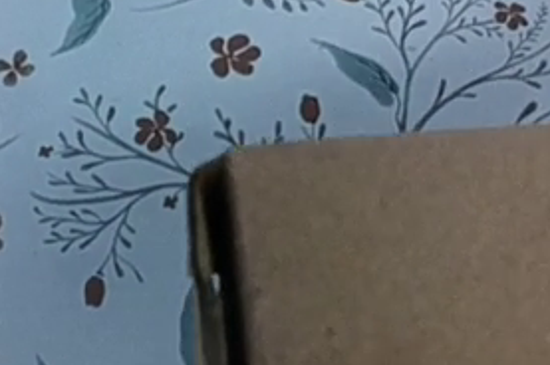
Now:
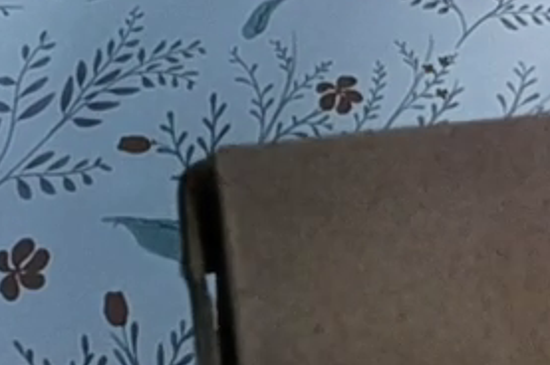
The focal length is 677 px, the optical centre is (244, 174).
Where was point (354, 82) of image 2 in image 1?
[523, 10]
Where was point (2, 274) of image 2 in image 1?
[216, 55]
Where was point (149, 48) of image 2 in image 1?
out of view
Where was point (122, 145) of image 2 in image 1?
out of view
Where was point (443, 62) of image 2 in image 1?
out of view
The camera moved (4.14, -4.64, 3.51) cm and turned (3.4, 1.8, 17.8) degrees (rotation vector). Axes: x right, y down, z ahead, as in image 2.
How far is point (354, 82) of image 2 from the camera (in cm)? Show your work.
In image 1: (523, 10)
Lens distortion: too large to triangulate
Depth ~ 20.3 cm
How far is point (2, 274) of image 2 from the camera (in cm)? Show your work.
In image 1: (216, 55)
Lens distortion: too large to triangulate
Depth ~ 17.4 cm
